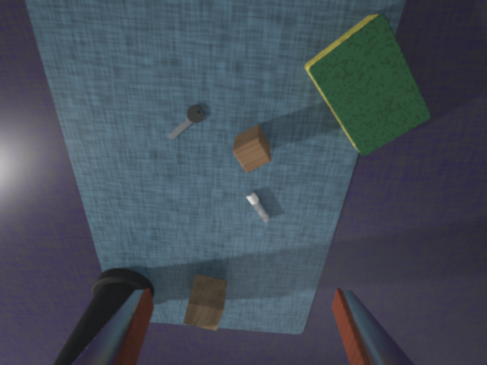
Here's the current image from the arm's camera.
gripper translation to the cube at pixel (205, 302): 0.05 meters left; 0.23 meters down; 0.17 meters forward
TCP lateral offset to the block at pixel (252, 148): 0.01 meters right
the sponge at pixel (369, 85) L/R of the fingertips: Right
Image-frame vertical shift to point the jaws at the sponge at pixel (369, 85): Up
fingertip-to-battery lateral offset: 0.02 meters right
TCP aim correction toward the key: 0.05 meters left; 0.01 meters up
